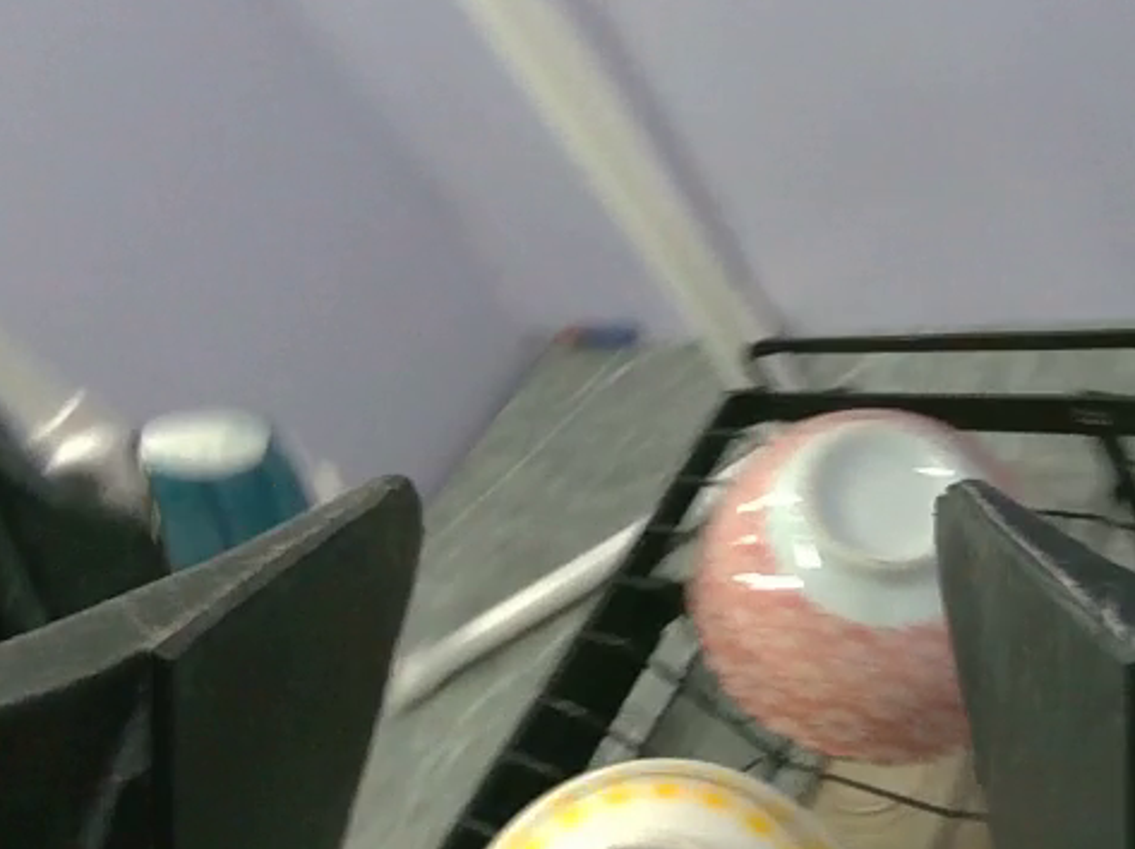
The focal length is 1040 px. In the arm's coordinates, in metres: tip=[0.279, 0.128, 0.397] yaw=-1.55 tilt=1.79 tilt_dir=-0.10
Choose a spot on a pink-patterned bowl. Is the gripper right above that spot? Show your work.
Pink-patterned bowl: at (814, 610)
Going straight down, the gripper lands: below the picture
Gap right in the picture ≈ -0.029 m
Gap up in the picture ≈ 0.086 m
Picture right, in the arm's axes = (cos(yaw), sin(yaw)) = (cos(-1.55), sin(-1.55)) = (0.021, -1.000)
Picture up, in the arm's axes = (-sin(yaw), cos(yaw)) = (1.000, 0.021)
Move = gap right · picture right + gap up · picture up = -0.029 · (0.021, -1.000) + 0.086 · (1.000, 0.021) = (0.085, 0.031) m
Target = tip + move = (0.279, 0.128) + (0.085, 0.031) = (0.364, 0.159) m
Distance to move = √(0.085² + 0.031²) = 0.090 m
Lined up (within 0.02 m)? 0.090 ≥ 0.02, so no
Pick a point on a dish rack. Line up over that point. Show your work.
Dish rack: at (589, 713)
Going straight down, the gripper lands: below the picture
Gap right in the picture ≈ -0.132 m
Gap up in the picture ≈ 0.112 m
Picture right, in the arm's axes = (cos(yaw), sin(yaw)) = (cos(-1.55), sin(-1.55)) = (0.021, -1.000)
Picture up, in the arm's axes = (-sin(yaw), cos(yaw)) = (1.000, 0.021)
Move = gap right · picture right + gap up · picture up = -0.132 · (0.021, -1.000) + 0.112 · (1.000, 0.021) = (0.109, 0.134) m
Target = tip + move = (0.279, 0.128) + (0.109, 0.134) = (0.388, 0.262) m
Distance to move = √(0.109² + 0.134²) = 0.173 m
Lined up before moving (within 0.02 m)? 0.173 ≥ 0.02, so no
